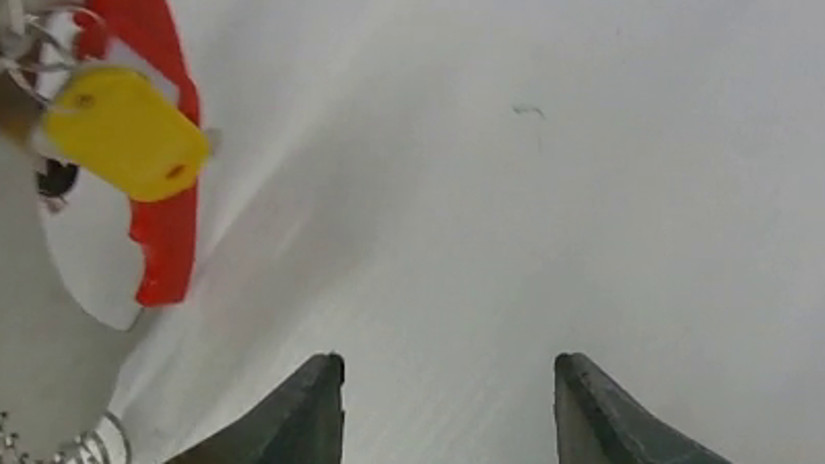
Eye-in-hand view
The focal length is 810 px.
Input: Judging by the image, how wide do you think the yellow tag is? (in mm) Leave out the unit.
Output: 24
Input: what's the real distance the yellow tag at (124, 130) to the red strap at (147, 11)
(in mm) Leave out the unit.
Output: 27
